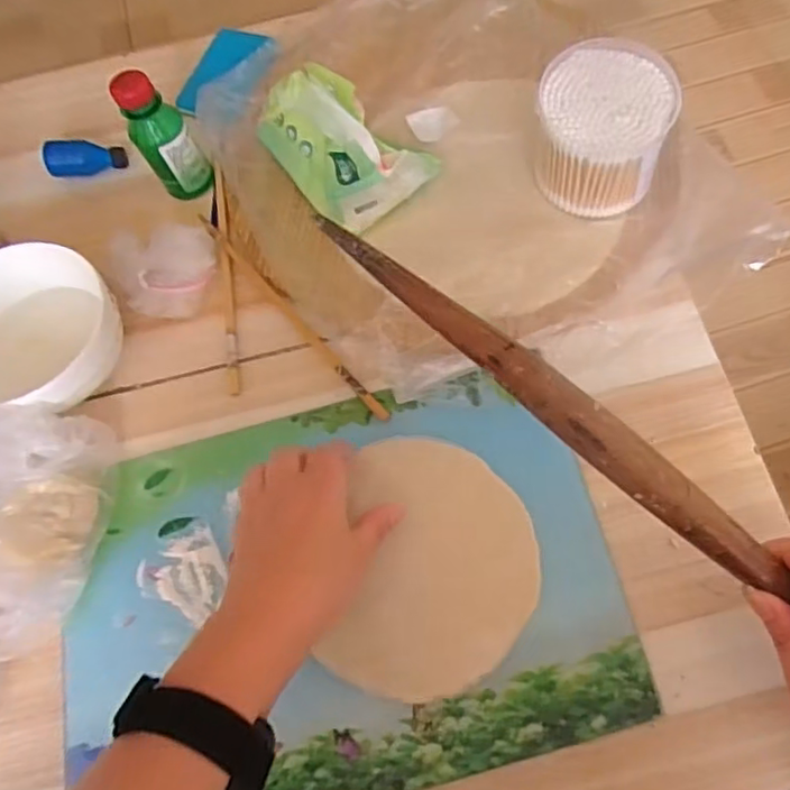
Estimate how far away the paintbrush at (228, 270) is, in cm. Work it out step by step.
Edges: (216, 172), (237, 395)
Actual size parallel to the image plane ~ 17.4 cm
Apparent size = sqrt((237 - 216)**2 + (395 - 172)**2) = 224 px
Focal length ~ 690 px
Distance = focal length * actual size / apparent size = 690 * 17.4 / 224 = 53.6 cm
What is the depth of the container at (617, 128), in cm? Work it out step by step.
Edges: (608, 37), (608, 218)
Actual size parallel to the image plane ~ 13.2 cm
Apparent size = 218 - 37 = 181 px
Distance = focal length * actual size / apparent size = 690 * 13.2 / 181 = 50.3 cm
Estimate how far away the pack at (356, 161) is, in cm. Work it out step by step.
Edges: (270, 90), (400, 205)
Actual size parallel to the image plane ~ 13.1 cm
Apparent size = sqrt((400 - 270)**2 + (205 - 90)**2) = 174 px
Distance = focal length * actual size / apparent size = 690 * 13.1 / 174 = 51.9 cm
